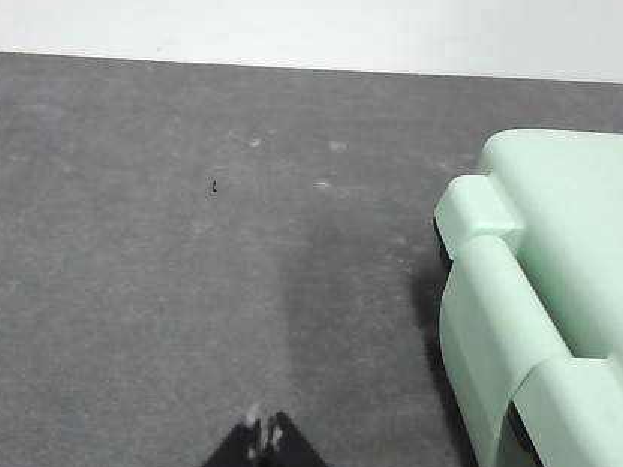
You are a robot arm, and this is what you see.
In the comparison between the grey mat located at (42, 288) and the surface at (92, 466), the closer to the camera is the surface at (92, 466).
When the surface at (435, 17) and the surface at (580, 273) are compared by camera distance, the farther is the surface at (435, 17).
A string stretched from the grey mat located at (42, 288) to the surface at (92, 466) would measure 12 cm.
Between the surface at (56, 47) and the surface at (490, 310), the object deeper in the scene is the surface at (56, 47).
